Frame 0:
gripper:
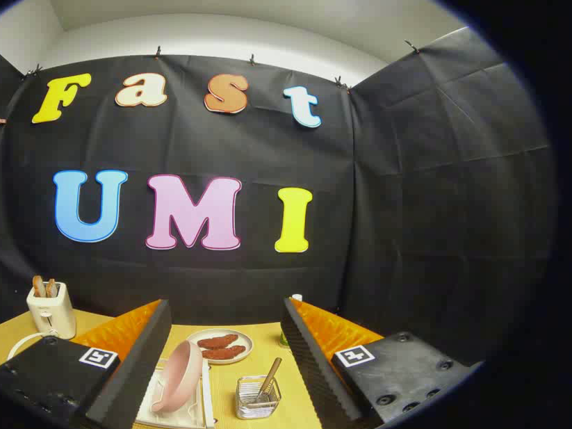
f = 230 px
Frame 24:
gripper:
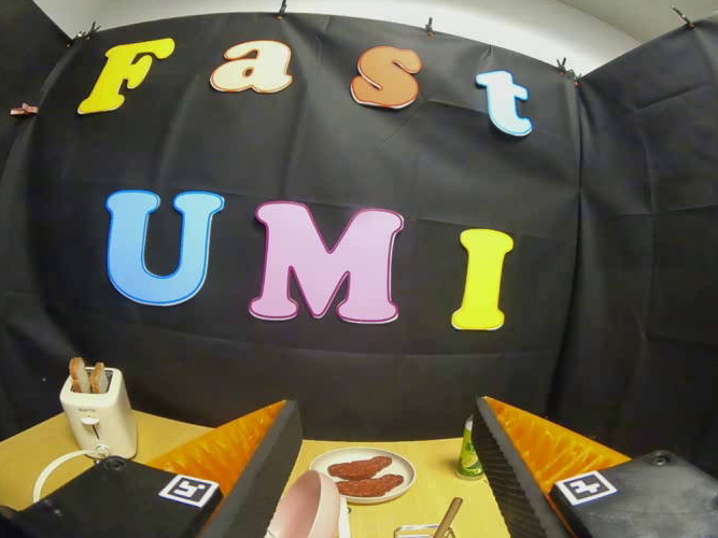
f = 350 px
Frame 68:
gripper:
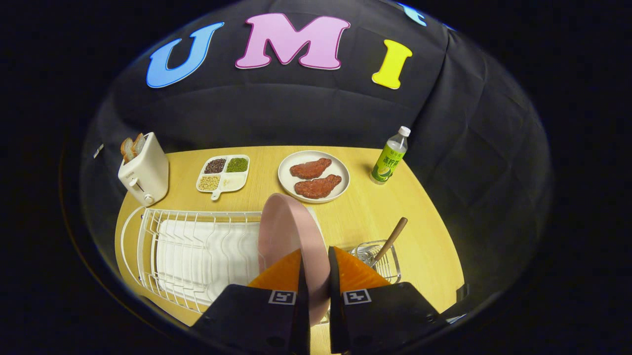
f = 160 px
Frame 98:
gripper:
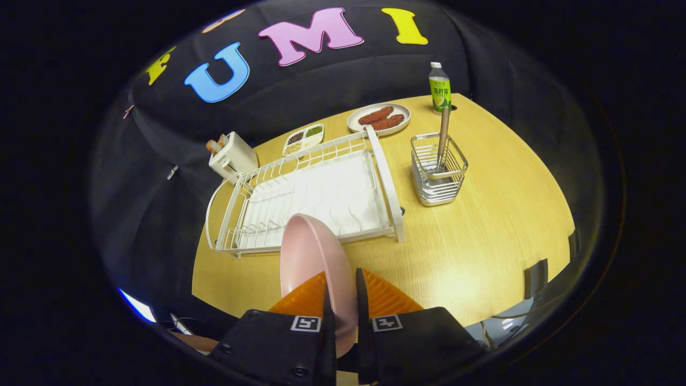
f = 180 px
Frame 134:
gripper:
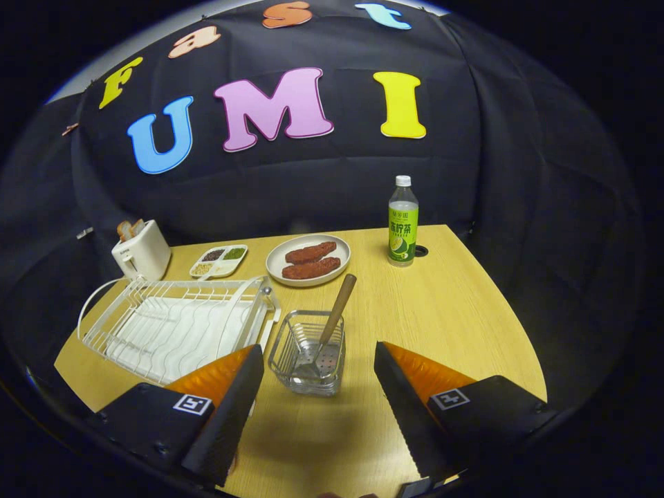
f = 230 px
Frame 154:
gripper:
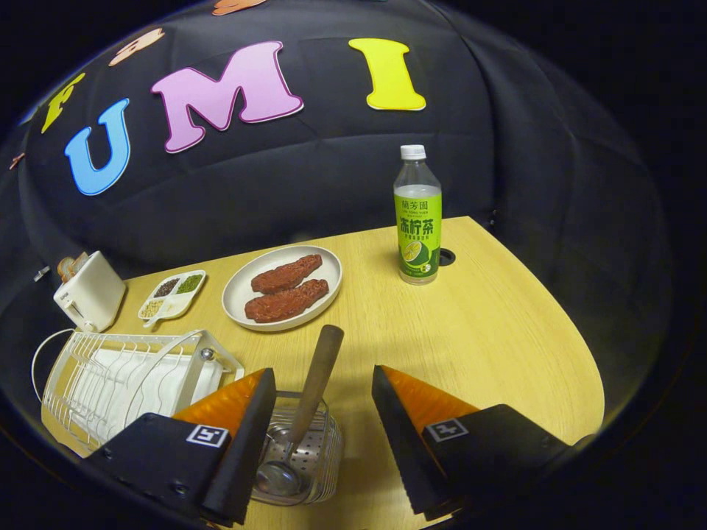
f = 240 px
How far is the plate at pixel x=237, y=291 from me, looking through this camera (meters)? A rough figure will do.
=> It's about 0.39 m away.
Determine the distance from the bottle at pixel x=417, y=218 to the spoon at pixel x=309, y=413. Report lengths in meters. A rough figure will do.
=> They're about 0.27 m apart.
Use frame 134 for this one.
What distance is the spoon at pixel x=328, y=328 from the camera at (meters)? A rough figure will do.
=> Roughly 0.27 m.
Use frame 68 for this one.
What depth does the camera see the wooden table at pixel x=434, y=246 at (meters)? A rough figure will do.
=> I'd estimate 0.34 m.
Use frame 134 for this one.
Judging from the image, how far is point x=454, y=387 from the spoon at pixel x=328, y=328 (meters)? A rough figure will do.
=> Straight line: 0.21 m.
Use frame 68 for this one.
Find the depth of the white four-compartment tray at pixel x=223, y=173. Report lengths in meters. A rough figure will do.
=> The white four-compartment tray at pixel x=223, y=173 sits about 0.42 m away.
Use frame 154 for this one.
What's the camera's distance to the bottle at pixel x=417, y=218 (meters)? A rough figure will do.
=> About 0.29 m.
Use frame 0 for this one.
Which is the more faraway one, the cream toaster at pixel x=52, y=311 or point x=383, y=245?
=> Point x=383, y=245, by depth.
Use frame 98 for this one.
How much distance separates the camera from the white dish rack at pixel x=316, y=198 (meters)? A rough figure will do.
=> Approximately 0.42 m.
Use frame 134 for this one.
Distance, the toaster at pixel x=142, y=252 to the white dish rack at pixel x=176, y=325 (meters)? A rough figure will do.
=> Around 0.29 m.
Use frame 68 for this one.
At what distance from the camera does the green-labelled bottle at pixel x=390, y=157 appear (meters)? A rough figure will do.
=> That's 0.42 m.
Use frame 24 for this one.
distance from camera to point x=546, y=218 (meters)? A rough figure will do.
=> 0.91 m, roughly.
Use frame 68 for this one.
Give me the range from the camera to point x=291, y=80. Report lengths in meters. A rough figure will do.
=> Estimated at 0.42 m.
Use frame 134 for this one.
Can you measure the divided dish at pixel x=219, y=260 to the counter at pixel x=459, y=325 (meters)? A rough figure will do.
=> Approximately 0.63 m.
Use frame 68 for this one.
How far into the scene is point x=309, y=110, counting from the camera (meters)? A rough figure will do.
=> Around 0.54 m.
